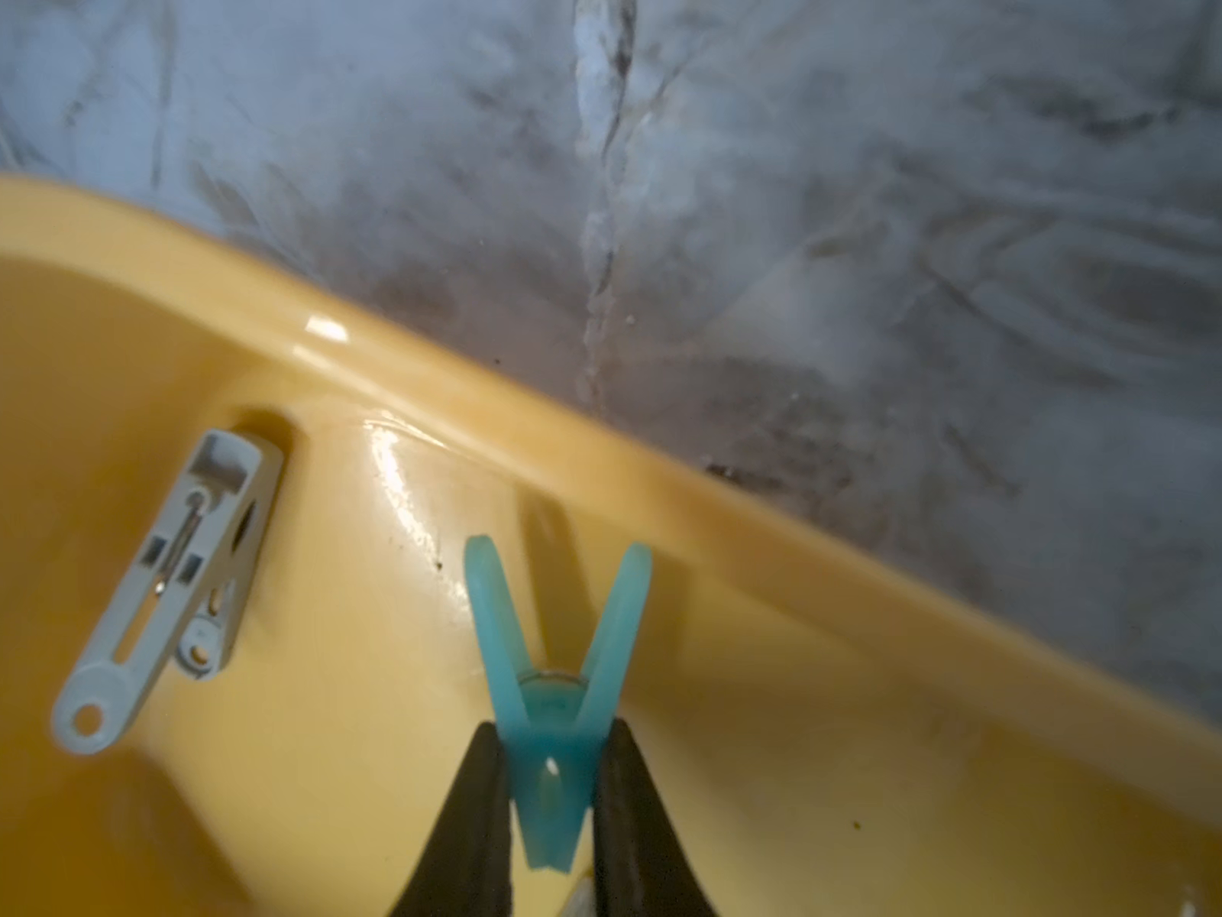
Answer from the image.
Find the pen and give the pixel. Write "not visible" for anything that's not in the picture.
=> not visible
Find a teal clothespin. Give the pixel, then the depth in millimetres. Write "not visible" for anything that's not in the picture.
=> column 552, row 753, 82 mm
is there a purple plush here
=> no
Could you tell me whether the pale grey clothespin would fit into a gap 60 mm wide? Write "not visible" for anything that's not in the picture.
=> yes
